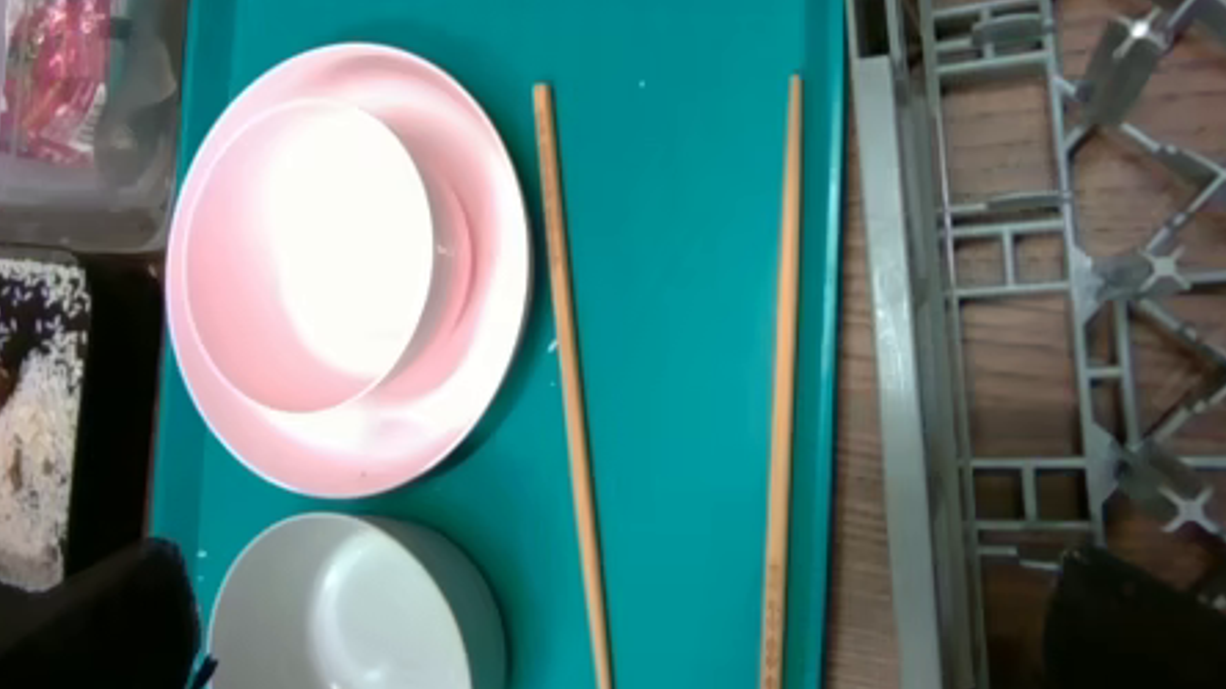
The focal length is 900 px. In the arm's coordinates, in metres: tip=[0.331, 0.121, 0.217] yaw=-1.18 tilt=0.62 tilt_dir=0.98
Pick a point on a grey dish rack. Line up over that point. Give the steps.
Grey dish rack: at (932, 48)
Spot straight below the gripper: (861, 412)
Offset right in the image: about 0.026 m
Offset up in the image: about 0.118 m
Image right, in the arm's axes = (cos(yaw), sin(yaw)) = (cos(-1.18), sin(-1.18)) = (0.381, -0.925)
Image up, in the arm's axes = (-sin(yaw), cos(yaw)) = (0.925, 0.381)
Move = offset right * image right + offset up * image up = 0.026 * (0.381, -0.925) + 0.118 * (0.925, 0.381) = (0.119, 0.021) m
Goal = tip + move = (0.331, 0.121) + (0.119, 0.021) = (0.450, 0.142) m
Length of the move = sqrt(0.119^2 + 0.021^2) = 0.121 m
Already lined up (within 0.02 m)? 0.121 >= 0.02, so no
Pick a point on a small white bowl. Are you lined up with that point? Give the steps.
Small white bowl: at (356, 643)
Spot straight below the gripper: (861, 412)
Offset right in the image: about -0.206 m
Offset up in the image: about -0.102 m
Image right, in the arm's axes = (cos(yaw), sin(yaw)) = (cos(-1.18), sin(-1.18)) = (0.381, -0.925)
Image up, in the arm's axes = (-sin(yaw), cos(yaw)) = (0.925, 0.381)
Move = offset right * image right + offset up * image up = -0.206 * (0.381, -0.925) + (-0.102) * (0.925, 0.381) = (-0.173, 0.152) m
Goal = tip + move = (0.331, 0.121) + (-0.173, 0.152) = (0.158, 0.273) m
Length of the move = sqrt((-0.173)^2 + 0.152^2) = 0.230 m
Lined up (within 0.02 m)? 0.230 >= 0.02, so no
